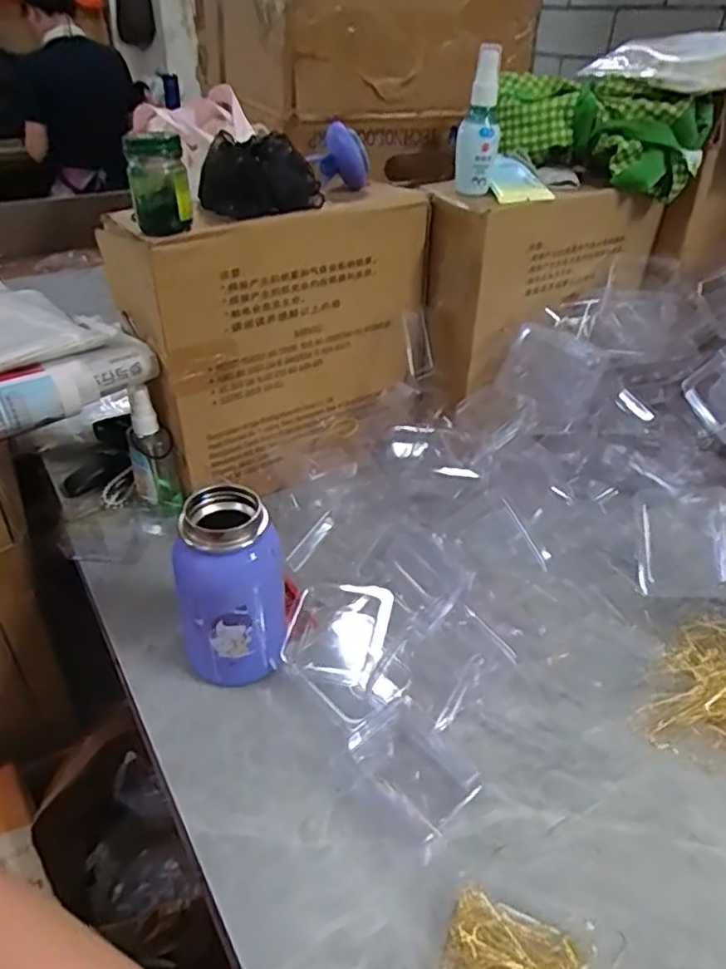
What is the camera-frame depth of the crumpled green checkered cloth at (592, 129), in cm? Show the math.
Opposite edges: (495, 107), (704, 150)
True size across the line of sight ≈ 22.0 cm
Size in pixels = √((704 − 495)² + (150 − 107)²) = 213 px
Focal length ≈ 650 px
Distance = focal length × true size ÷ size in pixels = 650 × 22.0 ÷ 213 = 67.1 cm
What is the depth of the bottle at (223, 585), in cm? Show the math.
Opposite edges: (215, 485), (241, 686)
True size across the line of sight ≈ 14.6 cm
Size in pixels = √((241 − 215)² + (686 − 485)²) = 203 px
Distance = focal length × true size ÷ size in pixels = 650 × 14.6 ÷ 203 = 46.7 cm
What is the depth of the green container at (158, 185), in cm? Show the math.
Opposite edges: (150, 133), (167, 236)
True size across the line of sight ≈ 7.9 cm
Size in pixels = √((167 − 150)² + (236 − 133)²) = 104 px
Distance = focal length × true size ÷ size in pixels = 650 × 7.9 ÷ 104 = 49.4 cm
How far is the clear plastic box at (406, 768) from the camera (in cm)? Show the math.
Opposite edges: (354, 729), (449, 822)
True size across the line of sight ≈ 8.8 cm
Size in pixels = √((449 − 354)² + (822 − 729)²) = 133 px
Distance = focal length × true size ÷ size in pixels = 650 × 8.8 ÷ 133 = 43.0 cm
